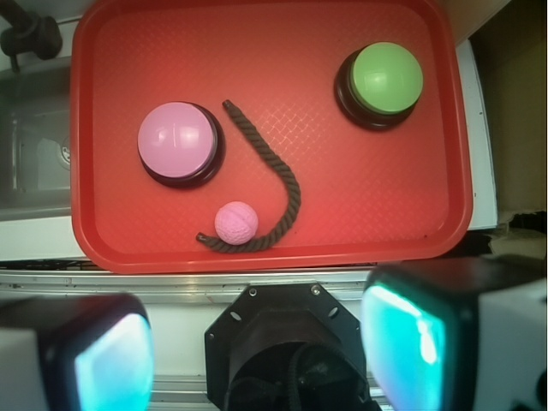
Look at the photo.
Operator: How far is the spot at (x=231, y=76) from where the picture was taken? Round it. Use a full sentence.
Robot: The depth of the spot at (x=231, y=76) is 12 inches.
Operator: Could you estimate how far the spot at (x=276, y=294) is from the camera? Round it. Use a full sentence.
Robot: The scene depth at the spot at (x=276, y=294) is 11 inches.
Operator: Using depth, how far is the spot at (x=381, y=141) from the spot at (x=231, y=76)? Round it. Use a full sentence.
Robot: The 3D distance between the spot at (x=381, y=141) and the spot at (x=231, y=76) comes to 7 inches.
Operator: Estimate how far the spot at (x=168, y=289) lies from the spot at (x=52, y=102) in the physical scene. Round it. Use a full sentence.
Robot: The real-world distance between the spot at (x=52, y=102) and the spot at (x=168, y=289) is approximately 9 inches.
